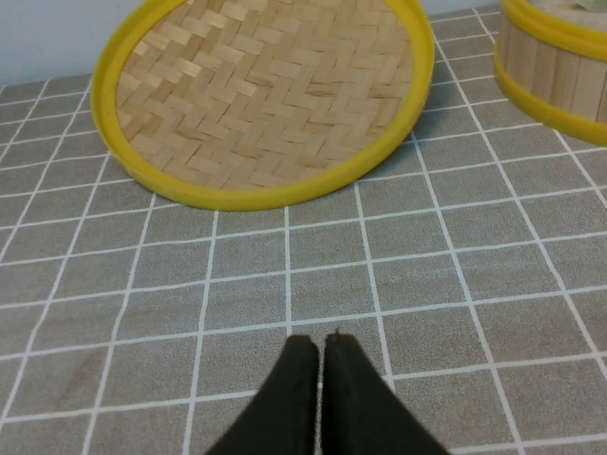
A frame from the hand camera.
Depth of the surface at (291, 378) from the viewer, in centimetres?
9.4
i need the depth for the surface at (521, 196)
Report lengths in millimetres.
352
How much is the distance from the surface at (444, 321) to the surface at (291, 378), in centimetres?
20.9
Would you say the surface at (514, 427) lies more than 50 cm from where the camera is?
no
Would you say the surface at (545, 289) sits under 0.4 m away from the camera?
yes
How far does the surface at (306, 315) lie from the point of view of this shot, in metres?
0.304
